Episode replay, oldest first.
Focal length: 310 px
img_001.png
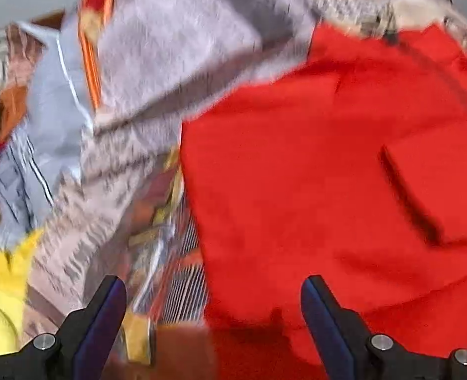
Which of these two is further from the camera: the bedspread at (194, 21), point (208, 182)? the bedspread at (194, 21)
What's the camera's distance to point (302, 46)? around 337 millimetres
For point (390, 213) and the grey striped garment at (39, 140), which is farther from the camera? the grey striped garment at (39, 140)
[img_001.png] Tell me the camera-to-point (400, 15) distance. around 349 millimetres
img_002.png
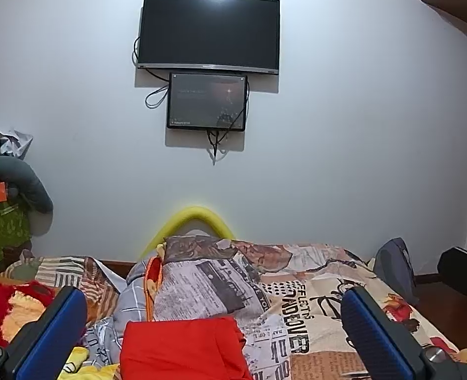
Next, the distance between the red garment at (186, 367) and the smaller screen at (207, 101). around 1252 millimetres
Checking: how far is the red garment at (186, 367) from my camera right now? around 460 millimetres
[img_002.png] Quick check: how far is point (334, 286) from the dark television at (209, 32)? around 1298 millimetres
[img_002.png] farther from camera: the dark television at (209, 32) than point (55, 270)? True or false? true
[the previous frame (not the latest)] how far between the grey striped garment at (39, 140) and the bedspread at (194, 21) around 202 millimetres
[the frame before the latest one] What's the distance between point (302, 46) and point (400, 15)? around 186 millimetres
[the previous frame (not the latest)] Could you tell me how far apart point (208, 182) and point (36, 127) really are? around 191 millimetres
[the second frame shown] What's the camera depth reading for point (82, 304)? around 103 millimetres
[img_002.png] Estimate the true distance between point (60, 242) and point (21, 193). around 399 millimetres
